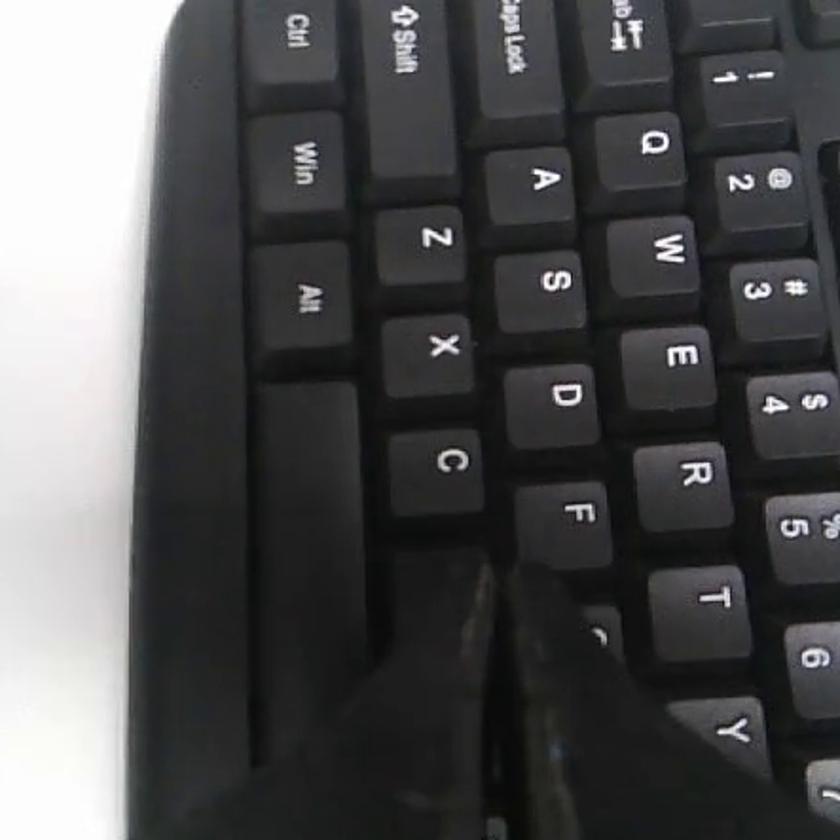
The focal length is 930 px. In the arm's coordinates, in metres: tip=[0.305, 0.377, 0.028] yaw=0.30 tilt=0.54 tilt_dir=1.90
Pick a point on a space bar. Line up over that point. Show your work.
Space bar: pixel (310, 588)
Where the gripper would land: (497, 667)
Error right in the picture ≈ -0.029 m
Error up in the picture ≈ 0.011 m
Picture right, in the arm's axes = (cos(yaw), sin(yaw)) = (cos(0.30), sin(0.30)) = (0.955, 0.296)
Picture up, in the arm's axes = (-sin(yaw), cos(yaw)) = (-0.296, 0.955)
Move = error right * picture right + error up * picture up = -0.029 * (0.955, 0.296) + 0.011 * (-0.296, 0.955) = (-0.031, 0.002) m
Target = tip + move = (0.305, 0.377) + (-0.031, 0.002) = (0.274, 0.379) m
Length of the move = sqrt((-0.031)^2 + 0.002^2) = 0.031 m
Lined up to begin with (within 0.02 m)? 0.031 >= 0.02, so no
